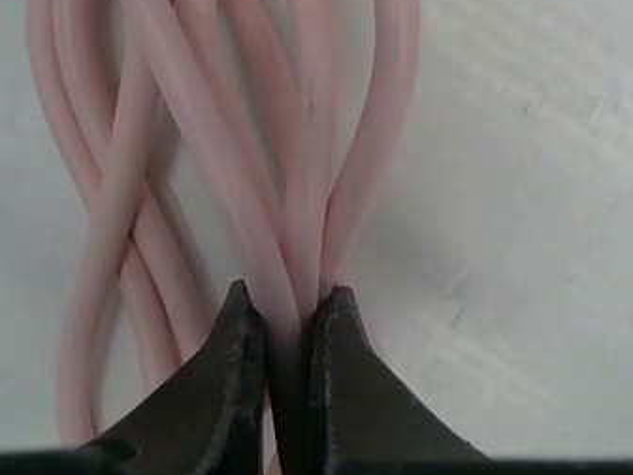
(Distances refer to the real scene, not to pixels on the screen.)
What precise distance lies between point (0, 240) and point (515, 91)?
0.367 feet

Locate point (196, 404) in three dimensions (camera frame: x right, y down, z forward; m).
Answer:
(-0.014, 0.020, 0.090)

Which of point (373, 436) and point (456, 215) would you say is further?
point (456, 215)

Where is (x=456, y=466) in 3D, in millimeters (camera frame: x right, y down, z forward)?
(6, 10, 34)

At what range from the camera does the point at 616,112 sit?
145mm

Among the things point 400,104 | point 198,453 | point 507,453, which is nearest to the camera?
point 198,453

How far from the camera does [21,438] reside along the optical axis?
174 mm

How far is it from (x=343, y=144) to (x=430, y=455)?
0.280ft

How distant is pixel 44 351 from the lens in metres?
0.167

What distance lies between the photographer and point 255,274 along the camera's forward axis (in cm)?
12.1

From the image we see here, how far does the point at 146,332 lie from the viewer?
156mm

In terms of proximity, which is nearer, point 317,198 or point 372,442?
point 372,442

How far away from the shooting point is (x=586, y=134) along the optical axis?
147 millimetres

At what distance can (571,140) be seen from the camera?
5.79 inches

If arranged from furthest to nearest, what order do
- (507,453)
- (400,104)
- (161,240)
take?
(507,453) → (161,240) → (400,104)

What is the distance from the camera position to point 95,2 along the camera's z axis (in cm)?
13.6

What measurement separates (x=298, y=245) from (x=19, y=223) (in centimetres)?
6.6

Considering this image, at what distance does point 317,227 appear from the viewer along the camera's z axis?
131 mm

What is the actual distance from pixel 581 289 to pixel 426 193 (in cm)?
4.0

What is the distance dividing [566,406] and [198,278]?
87 millimetres

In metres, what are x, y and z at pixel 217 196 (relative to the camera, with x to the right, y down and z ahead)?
(-0.016, -0.007, 0.118)

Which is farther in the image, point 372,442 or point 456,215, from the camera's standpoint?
point 456,215
